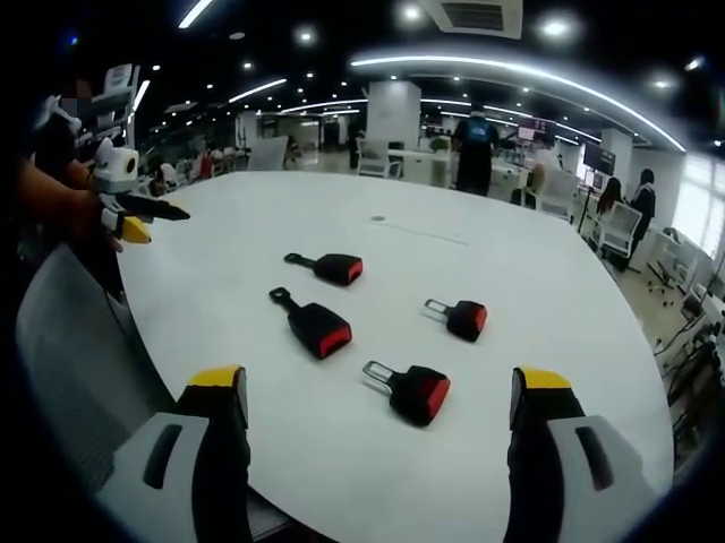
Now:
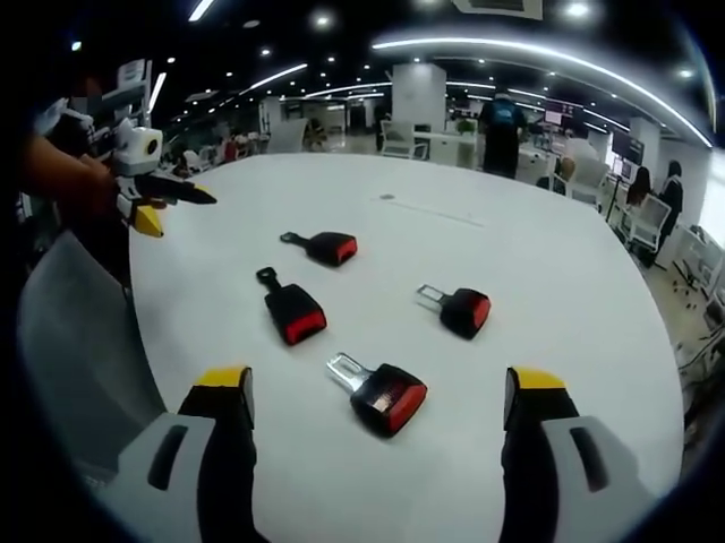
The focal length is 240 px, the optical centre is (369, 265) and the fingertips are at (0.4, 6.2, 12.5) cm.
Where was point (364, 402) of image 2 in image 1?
[402, 399]
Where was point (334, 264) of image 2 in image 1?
[344, 283]
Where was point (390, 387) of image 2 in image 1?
[422, 384]
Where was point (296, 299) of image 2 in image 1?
[320, 317]
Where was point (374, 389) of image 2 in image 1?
[408, 387]
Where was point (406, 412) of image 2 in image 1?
[438, 403]
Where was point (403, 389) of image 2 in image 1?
[434, 384]
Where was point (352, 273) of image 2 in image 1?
[361, 290]
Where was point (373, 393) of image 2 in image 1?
[408, 390]
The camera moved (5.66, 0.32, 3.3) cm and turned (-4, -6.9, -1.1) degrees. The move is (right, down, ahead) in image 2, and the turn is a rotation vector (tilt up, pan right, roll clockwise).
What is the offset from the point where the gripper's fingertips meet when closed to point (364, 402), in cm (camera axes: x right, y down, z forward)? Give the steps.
Same point in image 1: (402, 399)
Lens distortion: too large to triangulate
Depth ≈ 16.2 cm
Right of the camera ≈ -0.4 cm
Down from the camera ≈ 10.5 cm
Offset = (right, down, depth) - fingertips = (-0.4, 10.5, 16.2) - (0.4, 6.2, 12.5) = (-0.8, 4.3, 3.7) cm
Between the fingers? no
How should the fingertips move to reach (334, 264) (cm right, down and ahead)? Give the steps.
Same point in image 1: (344, 283)
Lens distortion: small
Corrected for the turn = (344, 283) rotated by (4, 6.9, 1.1) degrees = (373, 266)
Shift in x = 373 - 334 = 39 px
Pixels from centre = 373 - 369 = 4 px
Depth = (focal length · move right - pixels from centre · move ahead) / shift = (240 · 5.66 - 4 · 3.3) / 39 = (1358.4 - 13.2) / 39 = 1345.2 / 39 = 34.5 cm
Right of the camera = (x - centre x) · depth / focal length = (334 - 369) · 34.5 / 240 = -5.0 cm
Down from the camera = (y - centre y) · depth / focal length = (264 - 265) · 34.5 / 240 = -0.1 cm
Offset = (right, down, depth) - fingertips = (-5.0, -0.1, 34.5) - (0.4, 6.2, 12.5) = (-5.4, -6.3, 22.0) cm
Between the fingers? no
